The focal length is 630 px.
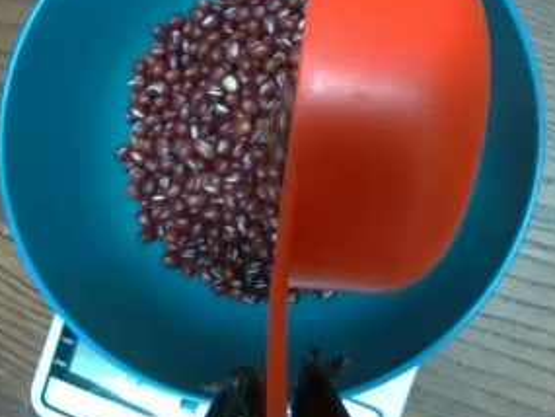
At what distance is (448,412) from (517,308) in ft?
0.174

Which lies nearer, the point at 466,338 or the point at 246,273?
the point at 246,273

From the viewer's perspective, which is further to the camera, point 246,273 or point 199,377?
point 246,273

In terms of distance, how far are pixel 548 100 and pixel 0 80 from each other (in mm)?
261

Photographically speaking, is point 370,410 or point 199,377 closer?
point 199,377

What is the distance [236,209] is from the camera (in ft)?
0.780

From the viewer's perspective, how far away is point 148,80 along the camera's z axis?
24.5cm

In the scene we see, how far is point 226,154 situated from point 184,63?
0.040 meters

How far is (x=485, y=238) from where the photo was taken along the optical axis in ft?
0.631

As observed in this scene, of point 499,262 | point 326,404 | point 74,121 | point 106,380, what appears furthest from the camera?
point 106,380

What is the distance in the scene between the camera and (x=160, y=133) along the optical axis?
244 millimetres

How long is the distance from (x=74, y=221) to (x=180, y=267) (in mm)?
43

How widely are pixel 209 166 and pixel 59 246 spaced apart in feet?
0.201

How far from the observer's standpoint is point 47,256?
20.3 cm

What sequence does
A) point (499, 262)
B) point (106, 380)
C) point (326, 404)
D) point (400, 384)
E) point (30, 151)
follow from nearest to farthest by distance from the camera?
point (326, 404)
point (499, 262)
point (30, 151)
point (400, 384)
point (106, 380)

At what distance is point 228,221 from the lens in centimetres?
23.9

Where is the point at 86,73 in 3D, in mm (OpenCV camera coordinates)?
(-70, -50, 230)

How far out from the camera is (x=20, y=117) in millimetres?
206

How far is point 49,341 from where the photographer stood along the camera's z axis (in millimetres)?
283

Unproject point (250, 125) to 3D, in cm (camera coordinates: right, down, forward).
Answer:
(-1.0, -3.1, 23.4)

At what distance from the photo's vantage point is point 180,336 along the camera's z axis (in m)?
0.219

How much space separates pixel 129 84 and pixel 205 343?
10.5 cm

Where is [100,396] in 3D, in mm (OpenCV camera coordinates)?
(-76, 81, 280)
